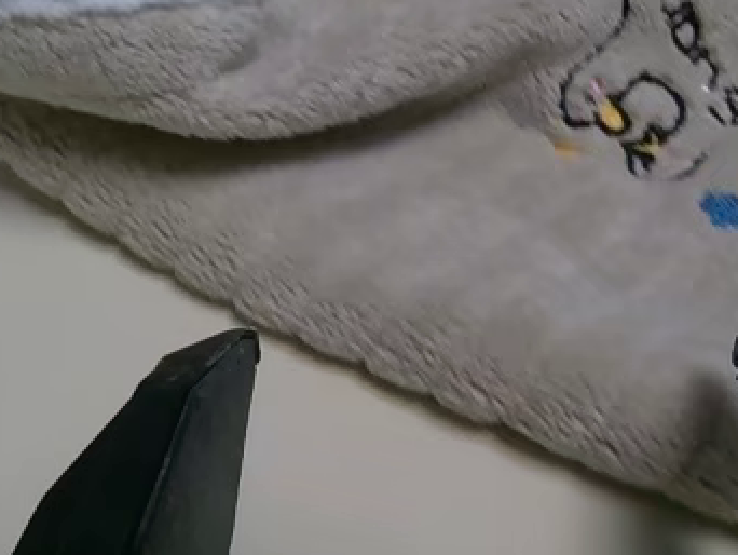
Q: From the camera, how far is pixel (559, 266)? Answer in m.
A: 0.159 m
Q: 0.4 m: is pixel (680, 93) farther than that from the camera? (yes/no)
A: No
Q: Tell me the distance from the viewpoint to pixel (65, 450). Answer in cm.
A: 13.4 cm
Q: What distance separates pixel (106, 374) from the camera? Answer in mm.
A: 144 mm
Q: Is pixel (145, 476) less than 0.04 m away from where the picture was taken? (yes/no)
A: No
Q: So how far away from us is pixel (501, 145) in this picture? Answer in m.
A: 0.183 m
